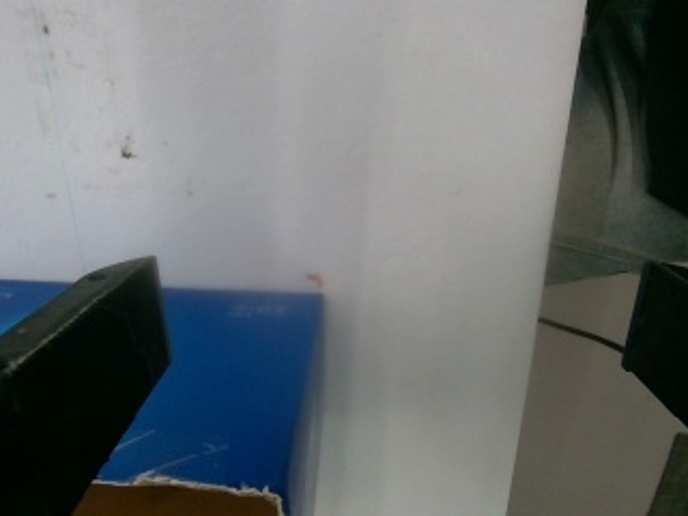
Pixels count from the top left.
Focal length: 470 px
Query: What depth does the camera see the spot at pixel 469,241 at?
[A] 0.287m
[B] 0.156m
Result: [A] 0.287m
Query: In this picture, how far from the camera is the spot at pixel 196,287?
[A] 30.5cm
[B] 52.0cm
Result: [A] 30.5cm
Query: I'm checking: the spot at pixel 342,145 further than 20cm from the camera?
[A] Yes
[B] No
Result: [A] Yes
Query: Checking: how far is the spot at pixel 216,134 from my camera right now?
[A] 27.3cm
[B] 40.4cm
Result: [A] 27.3cm
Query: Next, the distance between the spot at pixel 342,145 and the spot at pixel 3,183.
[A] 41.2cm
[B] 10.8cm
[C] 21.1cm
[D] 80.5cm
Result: [C] 21.1cm
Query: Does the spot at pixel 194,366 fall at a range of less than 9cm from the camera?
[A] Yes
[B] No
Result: [B] No
